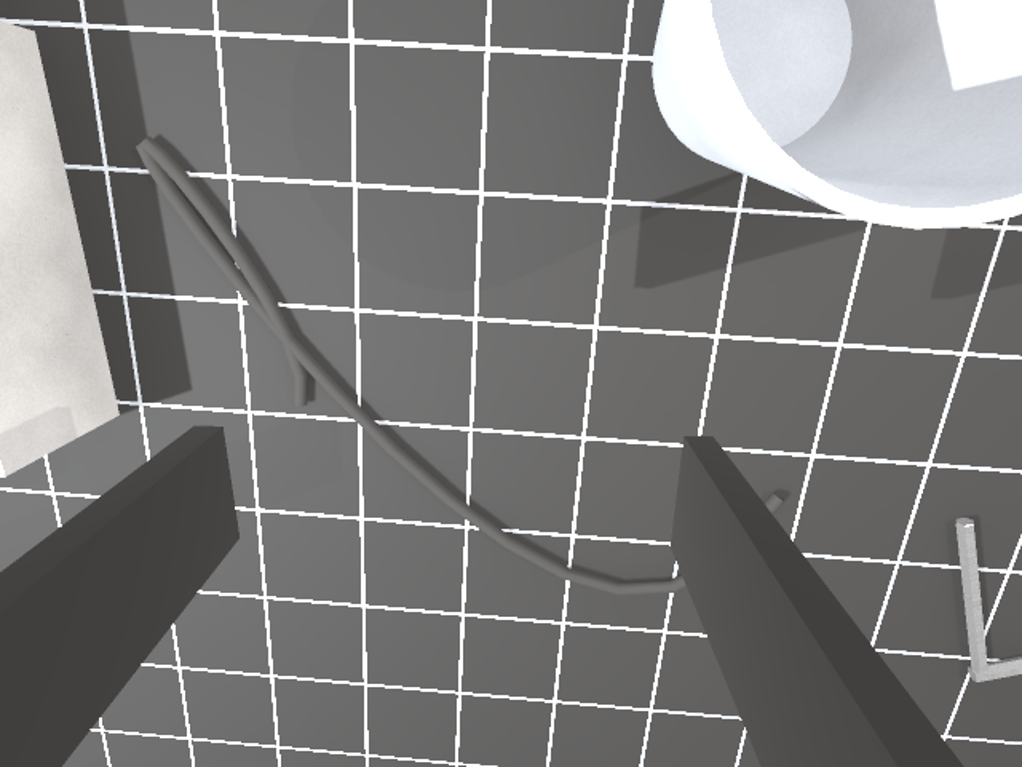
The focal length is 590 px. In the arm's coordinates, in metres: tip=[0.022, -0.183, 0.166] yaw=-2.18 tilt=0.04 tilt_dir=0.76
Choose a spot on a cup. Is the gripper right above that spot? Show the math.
Cup: pixel (855, 101)
Spot straight below the gripper: (497, 340)
Error right in the picture ~ 0.095 m
Error up in the picture ~ 0.071 m
Picture right, in the arm's axes = (cos(yaw), sin(yaw)) = (cos(-2.18), sin(-2.18)) = (-0.572, -0.820)
Picture up, in the arm's axes = (-sin(yaw), cos(yaw)) = (0.820, -0.572)
Move = error right * picture right + error up * picture up = 0.095 * (-0.572, -0.820) + 0.071 * (0.820, -0.572) = (0.004, -0.119) m
Target = tip + move = (0.022, -0.183) + (0.004, -0.119) = (0.026, -0.302) m
Distance to move = sqrt(0.004**2 + (-0.119)**2) = 0.119 m
Lined up (within 0.02 m)? 0.119 >= 0.02, so no
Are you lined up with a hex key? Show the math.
Hex key: pixel (974, 611)
Spot straight below the gripper: (497, 340)
Error right in the picture ~ 0.176 m
Error up in the picture ~ -0.094 m
Picture right, in the arm's axes = (cos(yaw), sin(yaw)) = (cos(-2.18), sin(-2.18)) = (-0.572, -0.820)
Picture up, in the arm's axes = (-sin(yaw), cos(yaw)) = (0.820, -0.572)
Move = error right * picture right + error up * picture up = 0.176 * (-0.572, -0.820) + (-0.094) * (0.820, -0.572) = (-0.178, -0.091) m
Target = tip + move = (0.022, -0.183) + (-0.178, -0.091) = (-0.156, -0.274) m
Distance to move = sqrt((-0.178)**2 + (-0.091)**2) = 0.200 m
Lined up (within 0.02 m)? 0.200 >= 0.02, so no
